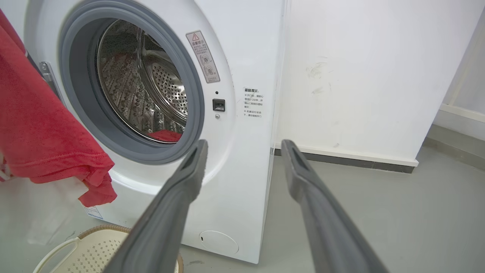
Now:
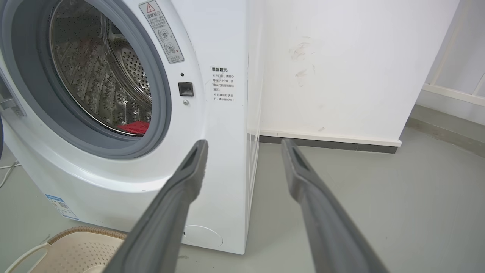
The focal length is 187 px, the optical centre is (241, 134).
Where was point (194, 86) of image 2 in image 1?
[226, 103]
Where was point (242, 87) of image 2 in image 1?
[269, 106]
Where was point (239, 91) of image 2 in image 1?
[266, 109]
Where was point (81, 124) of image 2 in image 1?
[117, 130]
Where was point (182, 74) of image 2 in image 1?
[216, 92]
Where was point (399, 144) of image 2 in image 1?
[416, 164]
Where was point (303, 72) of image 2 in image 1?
[320, 90]
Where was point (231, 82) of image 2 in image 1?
[260, 101]
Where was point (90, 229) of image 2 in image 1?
[117, 228]
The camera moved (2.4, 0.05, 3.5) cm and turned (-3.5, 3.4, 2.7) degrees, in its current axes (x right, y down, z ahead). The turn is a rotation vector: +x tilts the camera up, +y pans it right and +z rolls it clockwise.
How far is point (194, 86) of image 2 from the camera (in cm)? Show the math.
In image 1: (226, 103)
Lens distortion: small
With the camera's turn undone = (226, 103) rotated by (3.5, -3.4, -2.7) degrees = (213, 92)
Shift in x = 213 − 194 = 19 px
Pixels from centre = 213 − 241 = -28 px
Depth = (focal length × move right − pixels from centre × move ahead) / shift = (187 × 2.4 − (-28) × 3.5) / 19 = (448.8 − (-98)) / 19 = 546.8 / 19 = 28.8 cm
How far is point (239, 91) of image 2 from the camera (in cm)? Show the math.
In image 1: (266, 109)
Lens distortion: small
With the camera's turn undone = (266, 109) rotated by (3.5, -3.4, -2.7) degrees = (254, 97)
Shift in x = 254 − 239 = 15 px
Pixels from centre = 254 − 241 = 13 px
Depth = (focal length × move right − pixels from centre × move ahead) / shift = (187 × 2.4 − 13 × 3.5) / 15 = (448.8 − 45.5) / 15 = 403.3 / 15 = 26.9 cm
